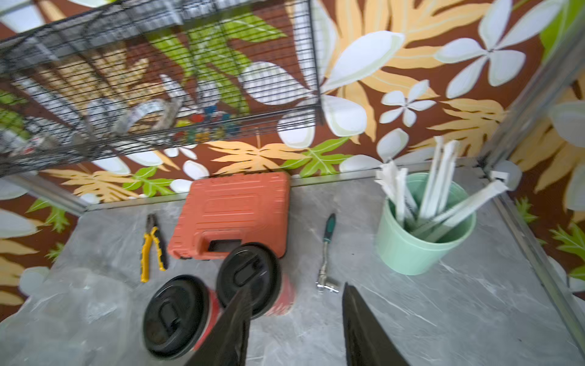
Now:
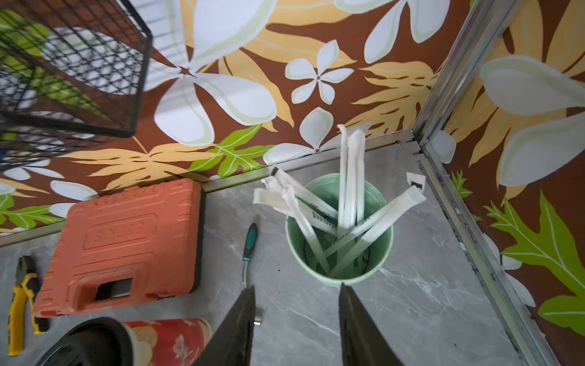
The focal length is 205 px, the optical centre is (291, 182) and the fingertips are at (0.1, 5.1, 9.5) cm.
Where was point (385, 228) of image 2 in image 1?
[466, 215]
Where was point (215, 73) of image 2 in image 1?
[333, 96]
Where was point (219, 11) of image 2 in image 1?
[354, 57]
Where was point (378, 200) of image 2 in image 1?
[460, 197]
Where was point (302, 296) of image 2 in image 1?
[373, 277]
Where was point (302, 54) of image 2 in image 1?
[399, 88]
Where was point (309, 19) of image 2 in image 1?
[412, 65]
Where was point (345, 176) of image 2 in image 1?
[435, 174]
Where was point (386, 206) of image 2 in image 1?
[468, 198]
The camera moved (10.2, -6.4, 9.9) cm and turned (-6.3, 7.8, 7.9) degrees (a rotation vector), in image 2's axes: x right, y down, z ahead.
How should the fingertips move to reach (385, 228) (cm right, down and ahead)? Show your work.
Same point in image 1: (466, 215)
Lens distortion: small
Corrected for the turn = (466, 215) rotated by (6.3, -7.8, -7.9) degrees = (423, 170)
Disparity in y = 170 − 228 = -58 px
Pixels from centre = 170 − 182 = -12 px
Depth = (focal length × move down − pixels from centre × move ahead) / disparity = (205 × (-6.4) − (-12) × 9.9) / (-58) = (-1312 − (-118.8)) / (-58) = -1193.2 / (-58) = 20.6 cm
Right of the camera ≈ 9.4 cm
Down from the camera ≈ 4.3 cm
From the fingertips = (right, down, depth) − fingertips = (9.4, 4.3, 20.6) − (0.1, 5.1, 9.5) = (9.3, -0.8, 11.1) cm
If I closed now, would that point be between the fingertips? no
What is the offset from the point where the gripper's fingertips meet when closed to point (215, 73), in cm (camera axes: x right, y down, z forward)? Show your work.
Same point in image 1: (333, 96)
Lens distortion: small
Corrected for the turn = (333, 96) rotated by (6.3, -7.8, -7.9) degrees = (292, 66)
Disparity in x = 292 − 215 = 77 px
Pixels from centre = 292 − 291 = 1 px
Depth = (focal length × move right − pixels from centre × move ahead) / disparity = (205 × 10.2 − 1 × 9.9) / 77 = (2091 − 9.9) / 77 = 2081.1 / 77 = 27.0 cm
Right of the camera ≈ -10.0 cm
Down from the camera ≈ -13.3 cm
From the fingertips = (right, down, depth) − fingertips = (-10.0, -13.3, 27.0) − (0.1, 5.1, 9.5) = (-10.1, -18.4, 17.5) cm
If I closed now, would that point be between the fingertips? no
